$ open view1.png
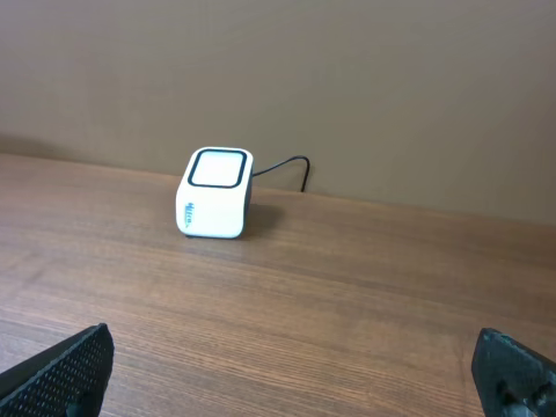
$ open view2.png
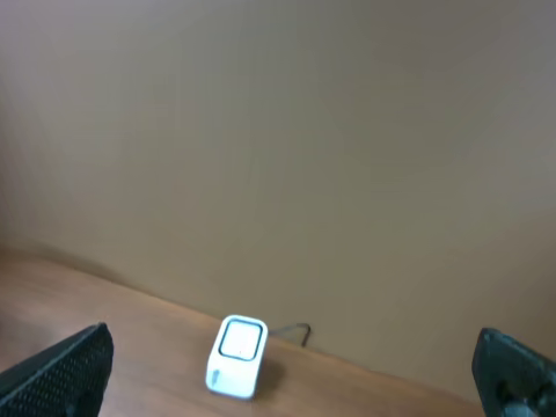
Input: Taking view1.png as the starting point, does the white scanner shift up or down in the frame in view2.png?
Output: Down.
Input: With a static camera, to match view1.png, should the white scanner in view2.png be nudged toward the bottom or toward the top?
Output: Toward the top.
